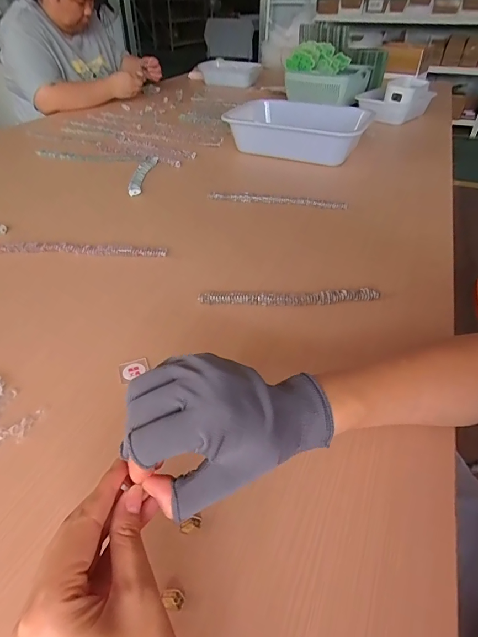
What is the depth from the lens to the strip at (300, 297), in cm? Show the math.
Edges: (199, 301), (380, 295)
Real span parallel to the image plane ≈ 23.1 cm
Span in the image = √((380 - 199)² + (301 - 295)²) = 181 px
Focal length ≈ 380 px
Distance = focal length × real span / span in the image = 380 × 23.1 / 181 = 48.5 cm
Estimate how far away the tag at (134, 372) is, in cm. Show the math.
Edges: (119, 375), (149, 366)
Real span parallel to the image plane ≈ 3.3 cm
Span in the image = √((149 - 119)² + (375 - 366)²) = 31 px
Distance = focal length × real span / span in the image = 380 × 3.3 / 31 = 40.5 cm
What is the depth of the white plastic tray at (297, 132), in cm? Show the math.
Edges: (221, 115), (365, 131)
Real span parallel to the image plane ≈ 35.7 cm
Span in the image = √((365 - 221)² + (131 - 115)²) = 145 px
Distance = focal length × real span / span in the image = 380 × 35.7 / 145 = 93.6 cm
